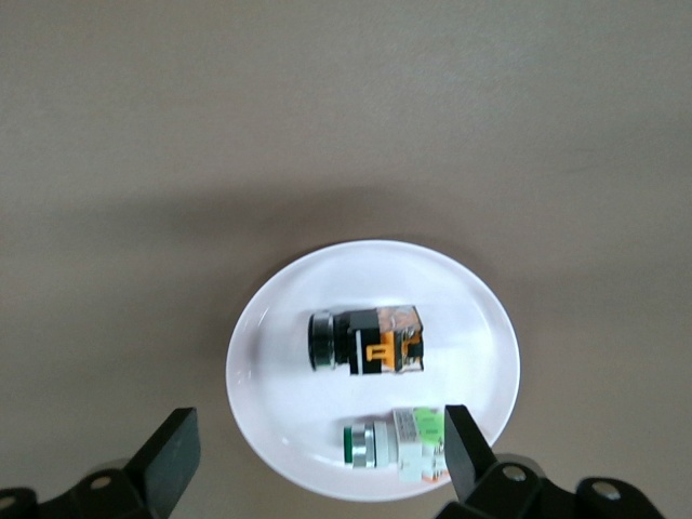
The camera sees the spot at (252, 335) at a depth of 10.4 inches.
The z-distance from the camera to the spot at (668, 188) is 9.8 inches.
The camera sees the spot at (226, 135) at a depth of 9.5 inches.
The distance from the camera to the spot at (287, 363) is 10.7 inches.
